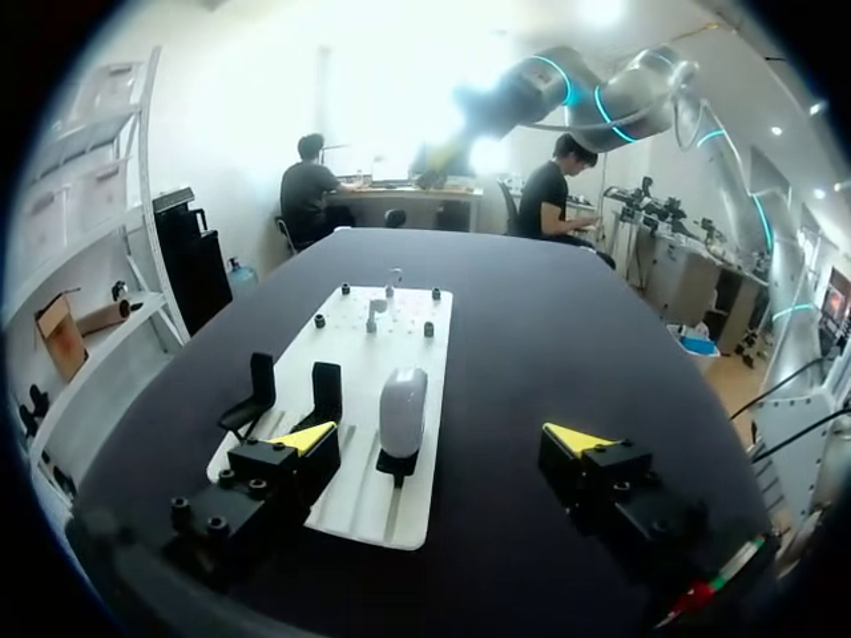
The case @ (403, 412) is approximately 2.3 cm in width.
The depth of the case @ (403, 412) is 13.6 cm.
